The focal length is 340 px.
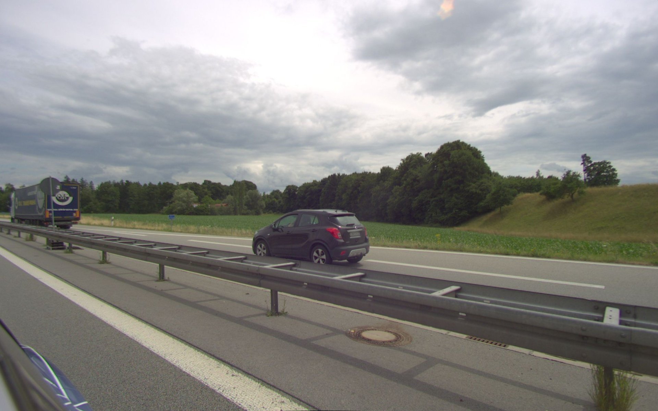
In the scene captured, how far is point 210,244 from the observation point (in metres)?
17.3

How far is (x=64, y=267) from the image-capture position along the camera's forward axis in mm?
9320

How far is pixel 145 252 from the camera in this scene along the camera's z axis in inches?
294

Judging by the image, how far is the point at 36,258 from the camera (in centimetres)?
1114

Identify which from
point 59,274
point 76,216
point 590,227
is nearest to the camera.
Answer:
point 59,274

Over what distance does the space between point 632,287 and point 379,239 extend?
5280mm

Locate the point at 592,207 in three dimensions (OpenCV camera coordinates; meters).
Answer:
(51.63, 0.55, 65.76)

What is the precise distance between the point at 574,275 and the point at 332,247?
5.92 metres

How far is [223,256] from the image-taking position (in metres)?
12.5

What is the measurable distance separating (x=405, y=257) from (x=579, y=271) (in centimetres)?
471

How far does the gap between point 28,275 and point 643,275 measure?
14.7 metres

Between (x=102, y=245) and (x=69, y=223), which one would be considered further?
(x=69, y=223)

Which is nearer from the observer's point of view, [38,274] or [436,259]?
[38,274]

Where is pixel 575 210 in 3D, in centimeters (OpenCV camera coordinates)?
(5034, 109, 6845)

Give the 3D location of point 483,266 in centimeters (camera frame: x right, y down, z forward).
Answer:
(451, 173, 968)

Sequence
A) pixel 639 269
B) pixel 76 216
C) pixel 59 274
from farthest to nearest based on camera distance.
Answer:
pixel 76 216 → pixel 639 269 → pixel 59 274

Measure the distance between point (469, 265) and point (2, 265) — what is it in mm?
13219

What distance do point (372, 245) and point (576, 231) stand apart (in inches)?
2610

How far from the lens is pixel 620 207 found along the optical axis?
196 feet

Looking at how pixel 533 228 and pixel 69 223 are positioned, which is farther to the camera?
pixel 533 228

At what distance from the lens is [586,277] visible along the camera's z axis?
8.21 meters

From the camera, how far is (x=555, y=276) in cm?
819

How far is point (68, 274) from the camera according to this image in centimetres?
822
